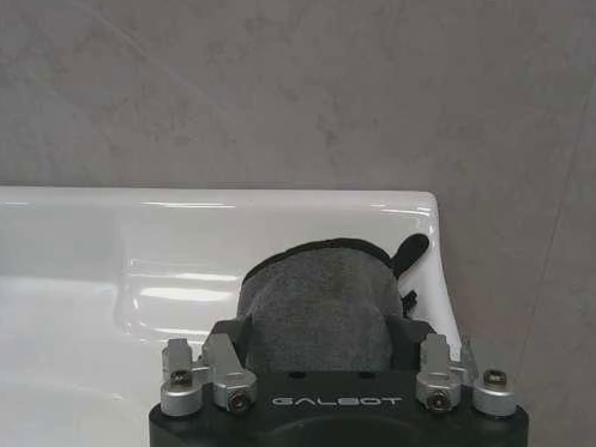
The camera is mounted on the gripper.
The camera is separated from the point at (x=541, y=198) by 12.6 in.
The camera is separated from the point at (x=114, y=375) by 11.2 in.
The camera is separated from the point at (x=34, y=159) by 13.6 in.
